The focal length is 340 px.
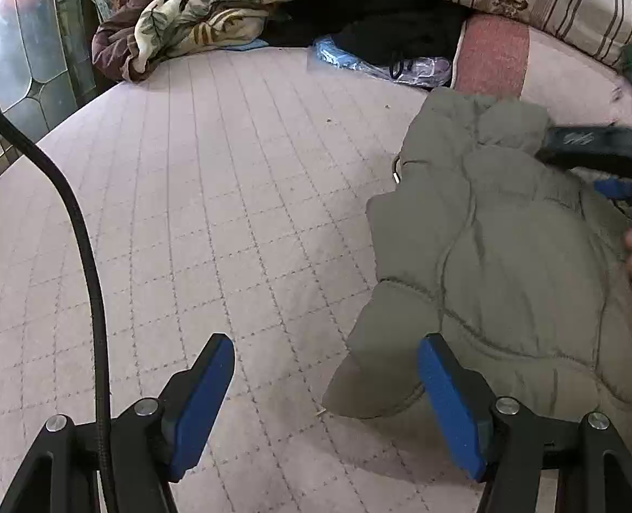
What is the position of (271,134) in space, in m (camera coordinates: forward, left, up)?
(0.358, 0.051, 0.137)

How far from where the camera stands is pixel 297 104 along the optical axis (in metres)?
0.401

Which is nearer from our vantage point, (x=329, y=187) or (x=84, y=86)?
(x=329, y=187)

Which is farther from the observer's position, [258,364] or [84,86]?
[84,86]

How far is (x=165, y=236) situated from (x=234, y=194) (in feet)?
0.244

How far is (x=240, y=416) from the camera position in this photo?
177 millimetres

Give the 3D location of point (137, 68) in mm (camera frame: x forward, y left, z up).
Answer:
(404, 281, 289)

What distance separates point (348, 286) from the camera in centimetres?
24.5

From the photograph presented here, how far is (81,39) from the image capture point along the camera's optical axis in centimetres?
55.1

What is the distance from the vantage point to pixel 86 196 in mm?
278

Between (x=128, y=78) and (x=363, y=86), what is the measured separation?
371mm

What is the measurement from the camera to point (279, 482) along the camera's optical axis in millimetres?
153

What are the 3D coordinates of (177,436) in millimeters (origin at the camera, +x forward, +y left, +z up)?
(67, 33, -43)

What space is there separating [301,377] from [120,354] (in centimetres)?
12.2

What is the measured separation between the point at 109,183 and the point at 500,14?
2.068 ft

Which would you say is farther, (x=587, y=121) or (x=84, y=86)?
(x=84, y=86)

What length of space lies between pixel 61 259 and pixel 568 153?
0.401m

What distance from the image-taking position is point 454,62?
18.05 inches

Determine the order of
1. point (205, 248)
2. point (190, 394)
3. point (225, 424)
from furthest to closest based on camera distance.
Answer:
point (205, 248), point (225, 424), point (190, 394)

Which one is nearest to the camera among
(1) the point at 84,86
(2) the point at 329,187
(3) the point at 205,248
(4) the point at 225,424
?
(4) the point at 225,424

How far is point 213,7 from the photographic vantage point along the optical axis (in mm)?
438

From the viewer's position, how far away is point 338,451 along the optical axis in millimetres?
169

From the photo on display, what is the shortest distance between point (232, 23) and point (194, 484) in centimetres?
61.6
